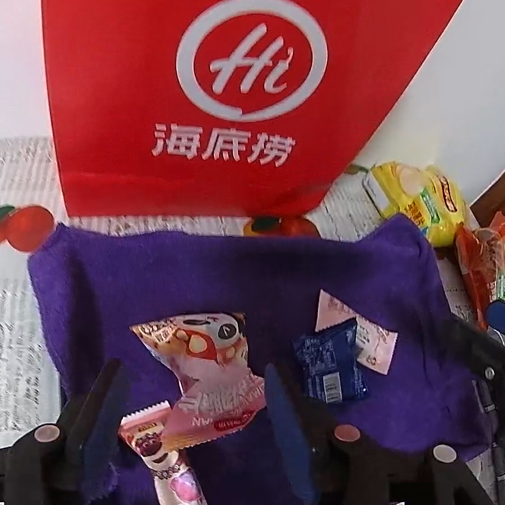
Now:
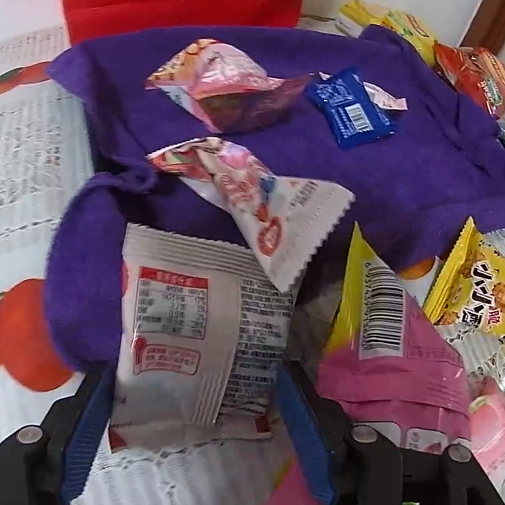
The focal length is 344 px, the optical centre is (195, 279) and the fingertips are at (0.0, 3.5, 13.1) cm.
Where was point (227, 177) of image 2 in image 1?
out of view
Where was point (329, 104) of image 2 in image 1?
[308, 372]
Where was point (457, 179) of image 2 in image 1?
[415, 431]
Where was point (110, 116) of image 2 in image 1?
[84, 379]
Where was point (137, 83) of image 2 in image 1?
[122, 321]
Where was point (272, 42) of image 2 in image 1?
[276, 258]
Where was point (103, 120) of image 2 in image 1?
[78, 392]
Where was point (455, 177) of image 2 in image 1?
[414, 428]
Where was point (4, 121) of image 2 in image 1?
out of view
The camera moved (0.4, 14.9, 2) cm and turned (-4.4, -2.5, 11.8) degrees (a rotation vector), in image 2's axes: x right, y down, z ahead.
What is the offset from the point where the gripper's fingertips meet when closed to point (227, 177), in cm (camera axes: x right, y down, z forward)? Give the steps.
In image 1: out of view, so can't triangulate
Depth by eye ≈ 13.8 cm
Right of the camera = (x - centre x) * depth / focal length = (227 - 195) * 13.8 / 344 = 1.3 cm
Down from the camera = (y - centre y) * depth / focal length = (177 - 279) * 13.8 / 344 = -4.1 cm
From the fingertips = (right, down, depth) - fingertips = (1.3, -4.1, 13.8) - (0.0, 3.5, 13.1) = (1.3, -7.6, 0.7) cm
Between the fingers? no
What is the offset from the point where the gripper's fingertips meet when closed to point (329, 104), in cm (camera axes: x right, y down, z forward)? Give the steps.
In image 1: (308, 372)
Lens distortion: too large to triangulate
Depth by eye ≈ 20.3 cm
Right of the camera ≈ 9.3 cm
Down from the camera ≈ -12.1 cm
From the fingertips = (right, down, depth) - fingertips = (9.3, -12.1, 20.3) - (0.0, 3.5, 13.1) = (9.3, -15.6, 7.2) cm
Between the fingers? no
